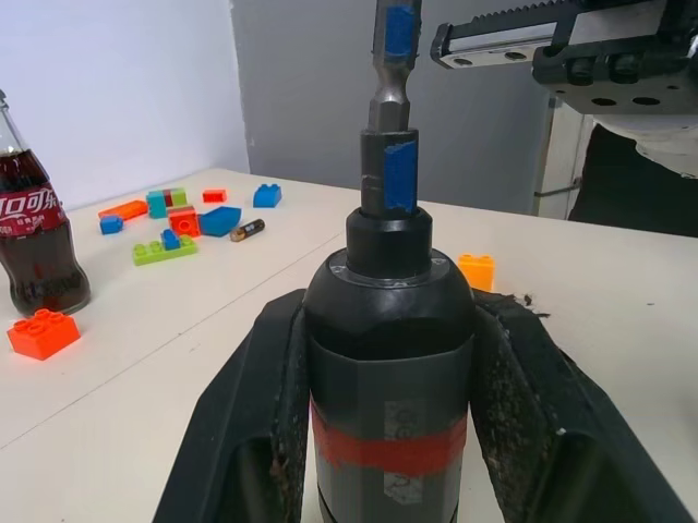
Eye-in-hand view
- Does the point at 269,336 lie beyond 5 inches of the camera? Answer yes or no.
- No.
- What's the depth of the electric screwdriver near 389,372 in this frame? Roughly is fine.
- The scene depth at the electric screwdriver near 389,372 is 3 inches.
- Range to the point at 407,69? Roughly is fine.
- The depth of the point at 407,69 is 3 inches.
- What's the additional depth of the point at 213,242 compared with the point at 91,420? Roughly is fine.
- The extra depth of the point at 213,242 over the point at 91,420 is 10 inches.
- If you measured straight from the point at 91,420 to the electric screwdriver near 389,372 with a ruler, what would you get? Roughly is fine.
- The 3D distance between the point at 91,420 and the electric screwdriver near 389,372 comes to 10 inches.
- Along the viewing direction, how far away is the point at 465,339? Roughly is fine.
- The camera sees the point at 465,339 at a depth of 3 inches.
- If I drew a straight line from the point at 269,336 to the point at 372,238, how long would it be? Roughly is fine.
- The Euclidean distance from the point at 269,336 to the point at 372,238 measures 1 inch.
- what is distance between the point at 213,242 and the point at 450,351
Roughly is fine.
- The distance of the point at 213,242 from the point at 450,351 is about 19 inches.
